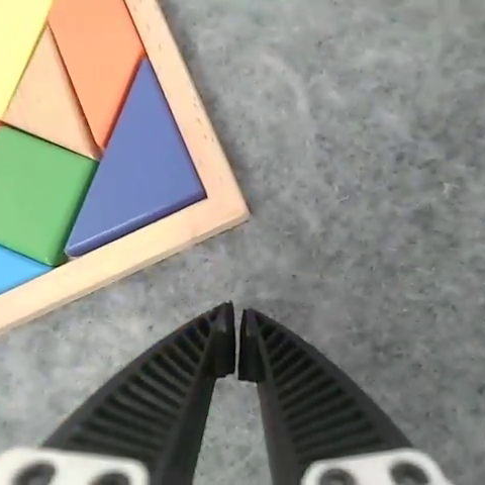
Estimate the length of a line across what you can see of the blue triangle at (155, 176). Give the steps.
True size ~ 3.4 cm
Edge pixels: (104, 155), (205, 197)
Size in the image = sqrt((205 - 104)**2 + (197 - 155)**2) = 109 px
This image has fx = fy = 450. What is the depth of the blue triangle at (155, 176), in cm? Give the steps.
Depth = focal length * true size / size in the image = 450 * 3.4 / 109 = 14.0 cm
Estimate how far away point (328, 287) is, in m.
0.14
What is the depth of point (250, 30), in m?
0.15
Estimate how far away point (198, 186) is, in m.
0.14
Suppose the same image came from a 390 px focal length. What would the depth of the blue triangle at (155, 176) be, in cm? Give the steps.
Depth = focal length * true size / size in the image = 390 * 3.4 / 109 = 12.2 cm
